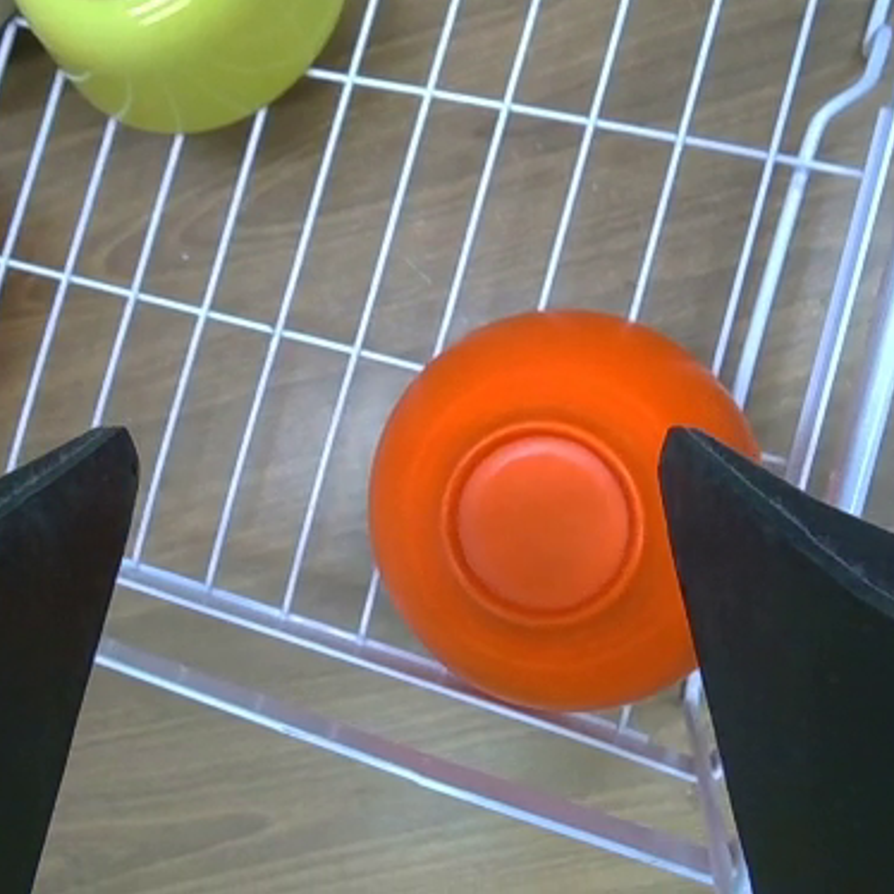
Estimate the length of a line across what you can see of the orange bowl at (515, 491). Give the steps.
True span ~ 10.4 cm
Opposite edges: (493, 694), (610, 315)
Span in pixels = sqrt((610 - 493)**2 + (694 - 315)**2) = 397 px
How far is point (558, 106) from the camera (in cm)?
33.1
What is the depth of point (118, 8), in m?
0.269
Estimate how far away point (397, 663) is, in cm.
32.2
